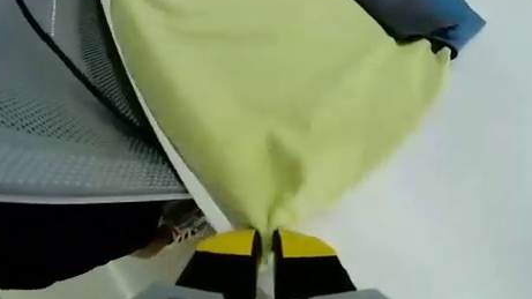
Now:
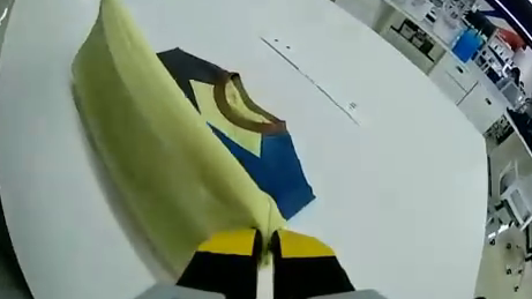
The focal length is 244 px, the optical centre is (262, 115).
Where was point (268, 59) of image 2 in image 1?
out of view
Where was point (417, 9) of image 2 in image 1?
out of view
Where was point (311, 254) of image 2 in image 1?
on the gripper
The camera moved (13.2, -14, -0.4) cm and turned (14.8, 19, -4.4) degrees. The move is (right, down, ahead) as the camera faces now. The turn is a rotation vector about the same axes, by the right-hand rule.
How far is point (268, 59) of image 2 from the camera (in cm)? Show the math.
Same point in image 1: out of view, so can't triangulate
Depth by eye ≈ 49.7 cm
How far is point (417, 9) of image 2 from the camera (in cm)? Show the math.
Same point in image 1: out of view, so can't triangulate
Depth by eye ≈ 170.1 cm
